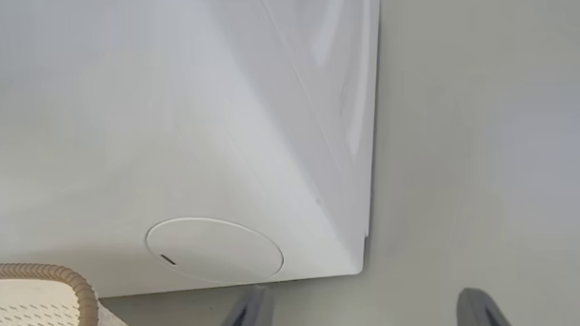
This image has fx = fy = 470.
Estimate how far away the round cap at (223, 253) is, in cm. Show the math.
True size: about 10.8 cm
Endpoints: (148, 232), (279, 269)
Size in the image = sqrt((279 - 148)^2 + (269 - 232)^2) = 136 px
Distance = focal length * true size / size in the image = 470 * 10.8 / 136 = 37.3 cm
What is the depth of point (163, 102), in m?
0.245
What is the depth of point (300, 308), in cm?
42.3
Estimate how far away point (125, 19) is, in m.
0.205
